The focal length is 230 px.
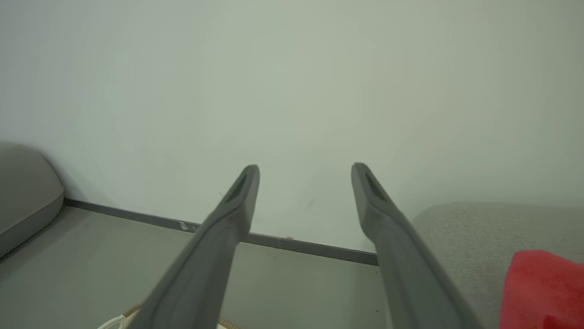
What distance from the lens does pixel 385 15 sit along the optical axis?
34.5cm

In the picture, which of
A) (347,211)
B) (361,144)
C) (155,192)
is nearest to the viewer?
(361,144)

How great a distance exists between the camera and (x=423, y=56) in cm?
35.6

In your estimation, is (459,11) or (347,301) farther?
(347,301)

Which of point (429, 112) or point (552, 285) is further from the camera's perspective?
point (429, 112)

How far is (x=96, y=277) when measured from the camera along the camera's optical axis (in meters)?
0.683

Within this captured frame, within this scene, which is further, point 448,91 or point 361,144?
point 361,144

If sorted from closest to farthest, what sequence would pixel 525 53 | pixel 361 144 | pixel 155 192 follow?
pixel 525 53, pixel 361 144, pixel 155 192

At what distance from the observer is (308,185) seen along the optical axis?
56.1cm

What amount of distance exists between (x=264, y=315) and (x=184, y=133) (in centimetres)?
49.2

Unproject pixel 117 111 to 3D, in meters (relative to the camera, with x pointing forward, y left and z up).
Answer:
(0.635, 0.480, 0.145)

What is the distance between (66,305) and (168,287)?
0.877 metres

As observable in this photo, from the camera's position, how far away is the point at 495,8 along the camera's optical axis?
0.983ft

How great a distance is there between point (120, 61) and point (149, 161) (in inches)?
11.24

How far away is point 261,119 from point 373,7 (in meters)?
0.286

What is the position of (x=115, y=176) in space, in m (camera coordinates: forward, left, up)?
(0.801, 0.612, -0.041)

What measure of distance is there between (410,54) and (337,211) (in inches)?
14.46

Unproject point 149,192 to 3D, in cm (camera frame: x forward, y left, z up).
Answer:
(78.6, 48.1, -9.3)

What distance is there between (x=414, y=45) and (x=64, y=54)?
0.828 metres

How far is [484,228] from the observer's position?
297 millimetres

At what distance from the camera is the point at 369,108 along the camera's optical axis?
425 millimetres

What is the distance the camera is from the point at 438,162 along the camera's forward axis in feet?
1.429

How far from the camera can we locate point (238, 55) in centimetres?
44.9
